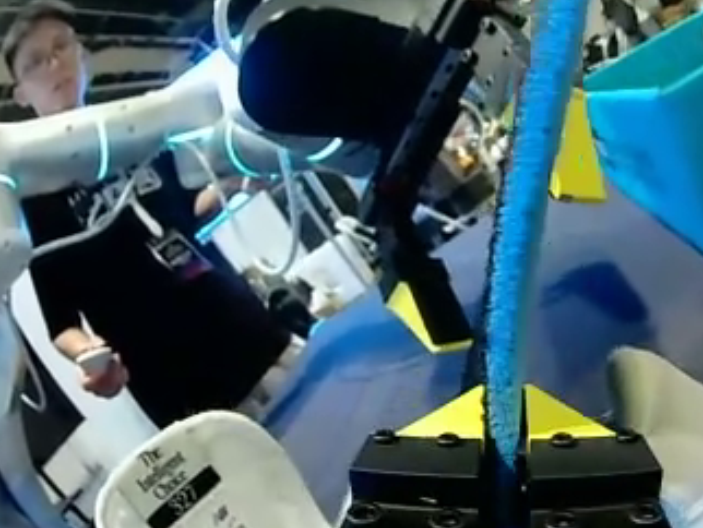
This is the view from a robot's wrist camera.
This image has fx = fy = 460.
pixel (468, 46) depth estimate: 16.1 centimeters
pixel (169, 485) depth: 14.6 centimeters
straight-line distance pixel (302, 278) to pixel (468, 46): 463.3 centimeters
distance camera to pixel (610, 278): 35.4 centimeters
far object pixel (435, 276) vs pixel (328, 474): Pixel (328, 474)
